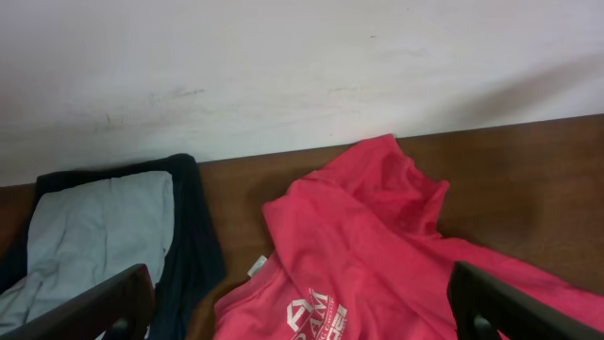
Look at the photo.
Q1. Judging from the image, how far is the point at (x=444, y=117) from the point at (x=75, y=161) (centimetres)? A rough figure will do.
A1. 59 cm

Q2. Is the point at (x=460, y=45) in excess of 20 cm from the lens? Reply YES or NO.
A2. YES

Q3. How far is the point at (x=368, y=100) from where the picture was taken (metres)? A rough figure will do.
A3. 0.43 m

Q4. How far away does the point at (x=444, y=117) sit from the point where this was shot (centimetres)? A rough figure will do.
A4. 51 cm

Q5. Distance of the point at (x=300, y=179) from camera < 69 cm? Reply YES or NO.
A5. YES

